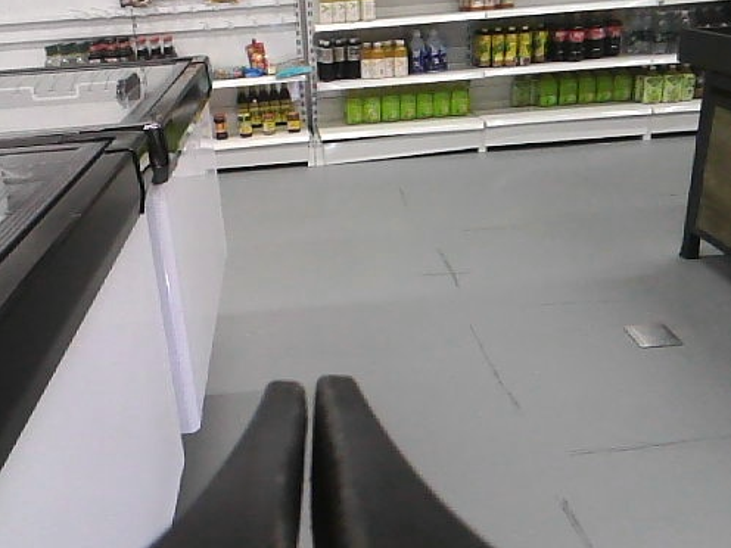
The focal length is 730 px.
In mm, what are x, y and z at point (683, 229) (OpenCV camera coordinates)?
(1175, -170, 2814)

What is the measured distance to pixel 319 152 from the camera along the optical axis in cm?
387.8

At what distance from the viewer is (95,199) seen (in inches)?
26.70

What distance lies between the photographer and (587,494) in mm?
1514

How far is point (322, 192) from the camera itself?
345.4cm

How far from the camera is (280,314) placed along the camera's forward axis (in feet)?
7.48

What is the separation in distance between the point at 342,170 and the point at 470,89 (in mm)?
939

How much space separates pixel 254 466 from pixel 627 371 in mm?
1966

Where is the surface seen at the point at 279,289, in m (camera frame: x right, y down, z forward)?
(-0.292, 0.053, 2.448)

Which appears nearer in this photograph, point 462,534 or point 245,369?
point 462,534

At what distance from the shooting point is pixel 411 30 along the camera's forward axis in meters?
3.94

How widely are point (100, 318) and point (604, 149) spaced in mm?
3606

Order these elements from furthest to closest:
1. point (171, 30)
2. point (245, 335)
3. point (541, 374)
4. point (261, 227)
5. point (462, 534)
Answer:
point (171, 30) > point (261, 227) > point (245, 335) > point (541, 374) > point (462, 534)

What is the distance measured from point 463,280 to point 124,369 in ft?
5.89

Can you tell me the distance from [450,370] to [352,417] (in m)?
1.88

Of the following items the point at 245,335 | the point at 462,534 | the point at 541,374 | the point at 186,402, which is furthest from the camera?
the point at 245,335

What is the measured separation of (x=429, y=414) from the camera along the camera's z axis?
1767 millimetres

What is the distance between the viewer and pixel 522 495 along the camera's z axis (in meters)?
1.51

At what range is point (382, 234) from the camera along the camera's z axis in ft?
9.49

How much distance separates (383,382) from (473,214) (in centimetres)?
134.7

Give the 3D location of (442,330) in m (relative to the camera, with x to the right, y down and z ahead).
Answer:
(0.224, 0.165, 2.152)

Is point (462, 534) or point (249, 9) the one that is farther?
point (249, 9)
